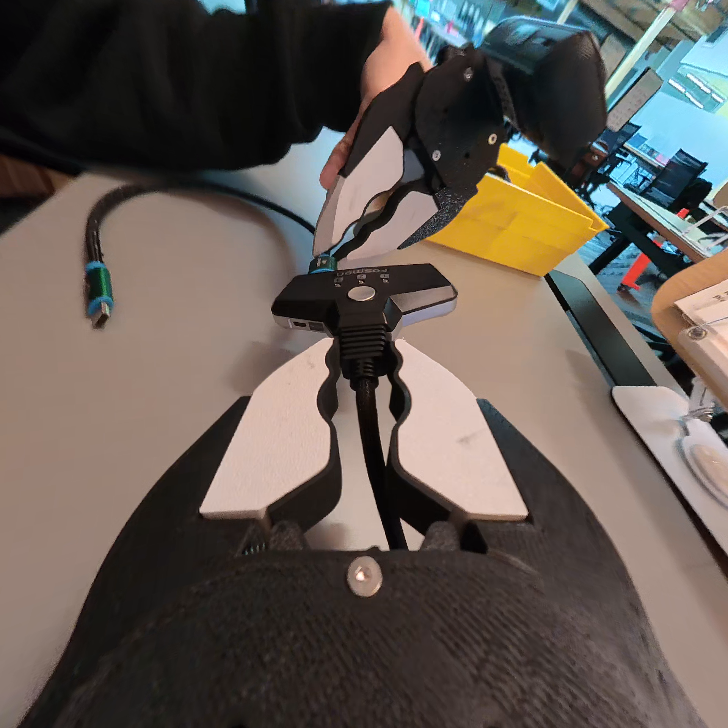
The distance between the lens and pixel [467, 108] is 18.8 centimetres.
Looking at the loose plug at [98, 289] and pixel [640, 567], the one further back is pixel [640, 567].
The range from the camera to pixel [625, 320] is 53.4 centimetres.
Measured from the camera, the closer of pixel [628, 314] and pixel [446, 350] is pixel [446, 350].
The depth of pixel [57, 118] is 23.8 centimetres.
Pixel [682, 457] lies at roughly 33.8 centimetres from the camera.
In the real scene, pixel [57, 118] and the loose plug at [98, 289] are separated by 17.1 centimetres, point to point.
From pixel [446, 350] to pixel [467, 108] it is 18.4 centimetres.
